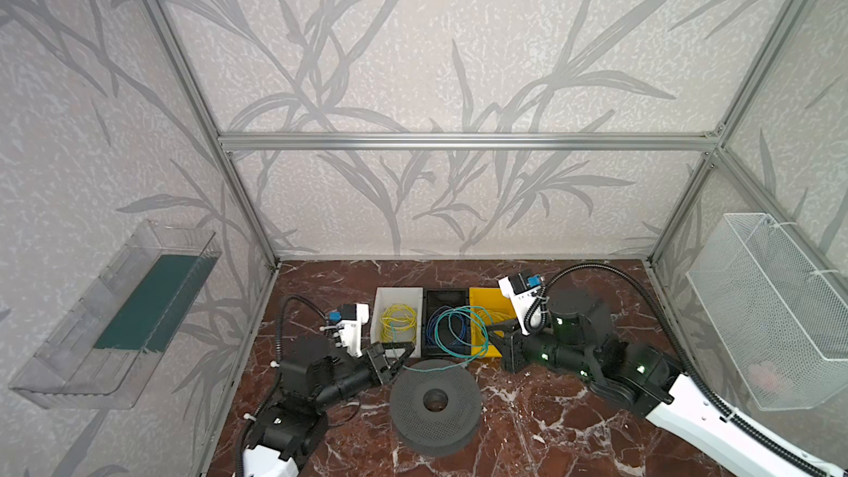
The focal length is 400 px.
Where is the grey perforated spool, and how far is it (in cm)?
(436, 405), 92.7 cm
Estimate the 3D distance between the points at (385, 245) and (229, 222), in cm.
43.0
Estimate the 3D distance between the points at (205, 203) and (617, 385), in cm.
96.6
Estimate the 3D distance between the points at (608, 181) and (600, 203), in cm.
7.3
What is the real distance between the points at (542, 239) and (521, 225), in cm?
9.3
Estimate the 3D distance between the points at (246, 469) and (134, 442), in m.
0.419
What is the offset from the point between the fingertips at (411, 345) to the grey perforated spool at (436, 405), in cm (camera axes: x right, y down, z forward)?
3.7, 16.5, 21.2
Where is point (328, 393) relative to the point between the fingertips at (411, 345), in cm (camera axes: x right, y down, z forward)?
-11.4, 5.6, -11.7
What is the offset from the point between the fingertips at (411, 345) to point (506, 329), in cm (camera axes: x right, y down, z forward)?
15.3, -3.9, -9.5
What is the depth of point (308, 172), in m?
1.051
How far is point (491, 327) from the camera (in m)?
0.664
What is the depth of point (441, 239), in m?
1.236
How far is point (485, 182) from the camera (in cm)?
108.8
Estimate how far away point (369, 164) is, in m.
1.042
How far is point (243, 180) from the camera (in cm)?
104.8
